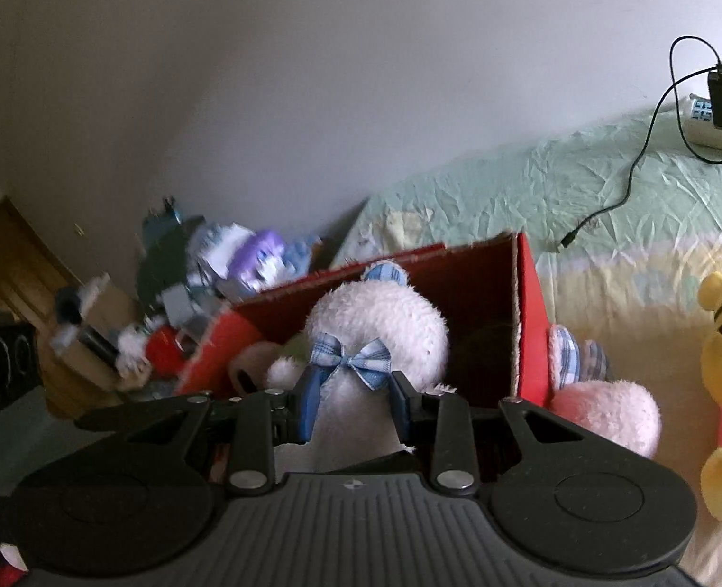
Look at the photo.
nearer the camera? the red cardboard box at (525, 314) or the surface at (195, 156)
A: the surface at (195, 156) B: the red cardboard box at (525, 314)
B
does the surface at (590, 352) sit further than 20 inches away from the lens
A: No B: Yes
A
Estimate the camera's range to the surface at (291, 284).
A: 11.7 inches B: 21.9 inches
A
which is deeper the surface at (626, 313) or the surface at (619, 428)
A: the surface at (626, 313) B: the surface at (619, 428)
A
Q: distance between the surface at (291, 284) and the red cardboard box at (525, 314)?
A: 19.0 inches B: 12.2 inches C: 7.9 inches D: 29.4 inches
C
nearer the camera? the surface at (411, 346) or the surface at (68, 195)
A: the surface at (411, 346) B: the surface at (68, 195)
A
